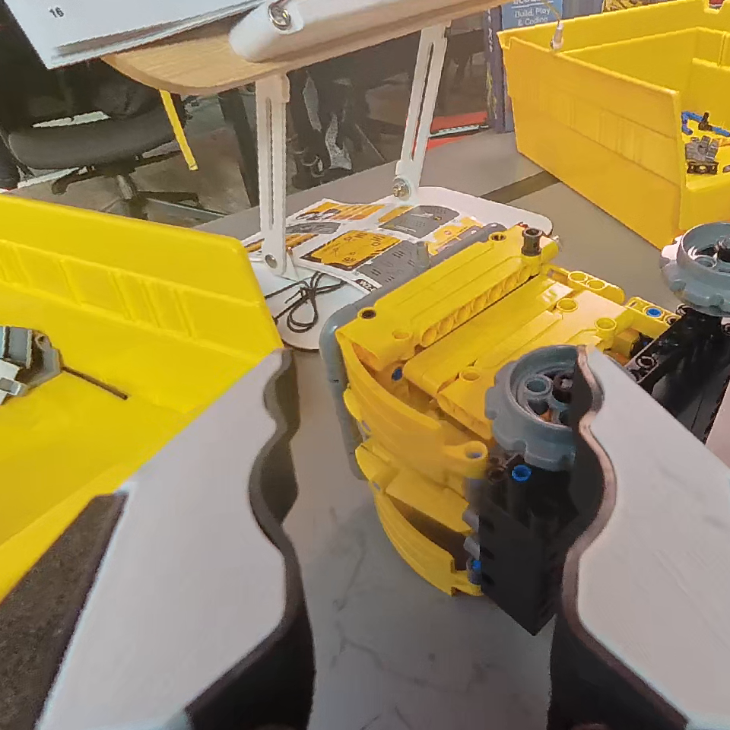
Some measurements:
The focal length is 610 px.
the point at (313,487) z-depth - 27.9 centimeters.
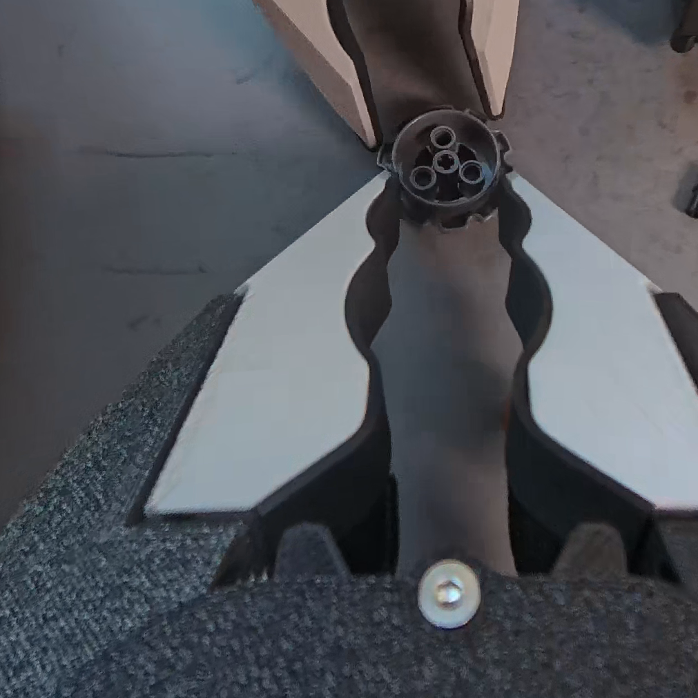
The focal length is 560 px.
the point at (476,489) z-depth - 15.5 centimeters.
